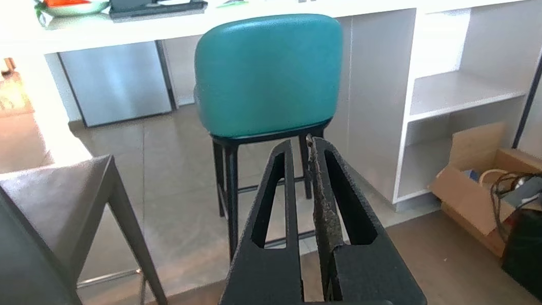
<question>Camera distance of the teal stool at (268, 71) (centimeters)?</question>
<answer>78.4</answer>
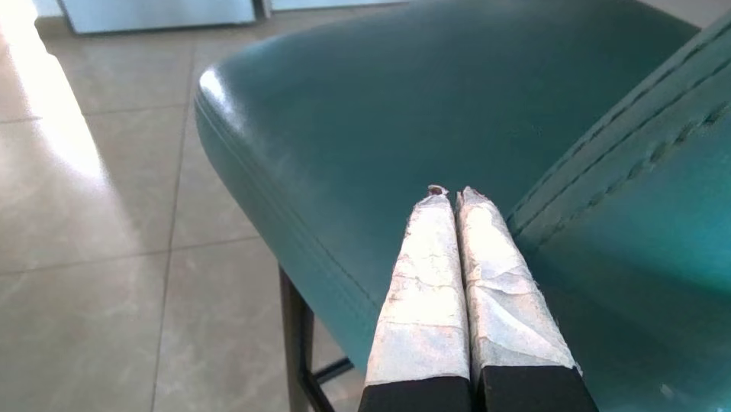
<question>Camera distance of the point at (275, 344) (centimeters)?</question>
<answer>90.6</answer>
